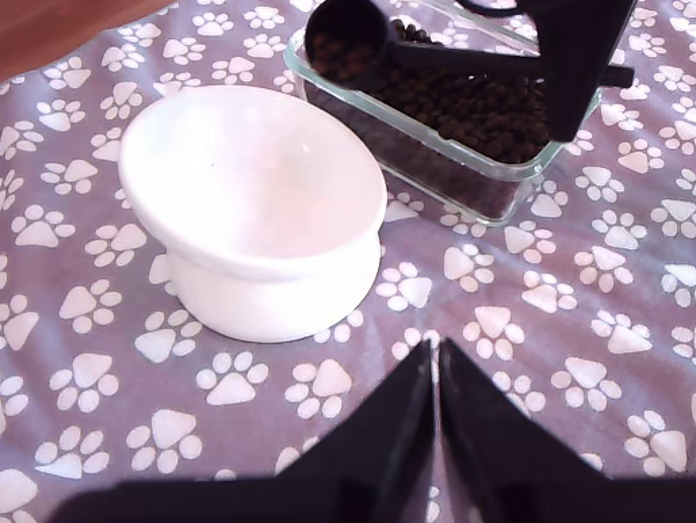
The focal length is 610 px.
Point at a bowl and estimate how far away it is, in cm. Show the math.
Position in the image: (262, 197)
Endpoints: (204, 87), (327, 326)
Apparent size = sqrt((327 - 204)^2 + (326 - 87)^2) = 269 px
Physical size ≈ 14.6 cm
Distance from the camera = focal length * physical size / apparent size = 610 * 14.6 / 269 = 33.1 cm
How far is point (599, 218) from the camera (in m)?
0.395
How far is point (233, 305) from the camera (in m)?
0.307
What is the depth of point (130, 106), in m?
0.431
